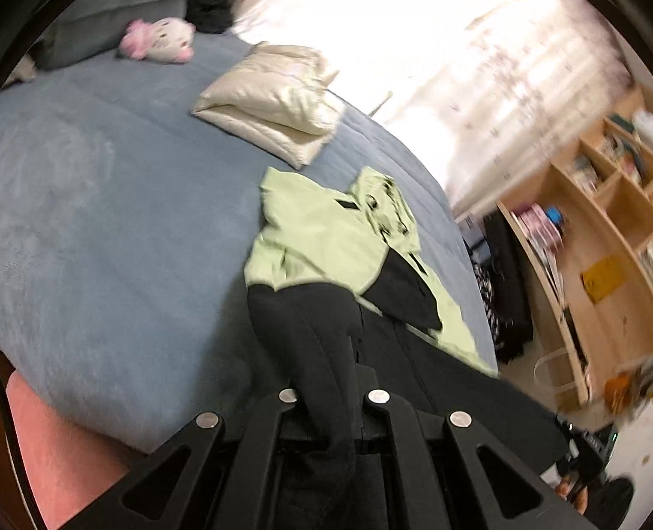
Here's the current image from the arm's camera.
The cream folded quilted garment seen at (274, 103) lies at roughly 43.2 centimetres from the camera.
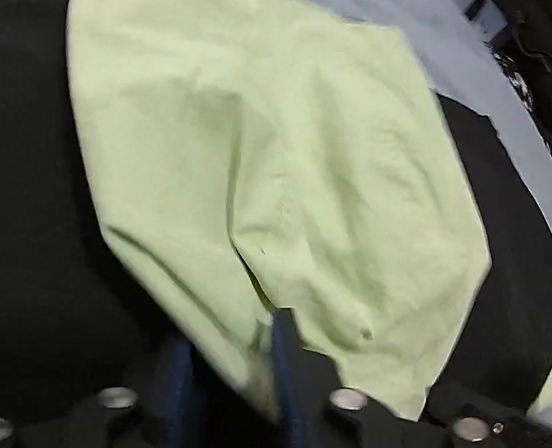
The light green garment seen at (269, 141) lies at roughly 16.4 centimetres from the camera.
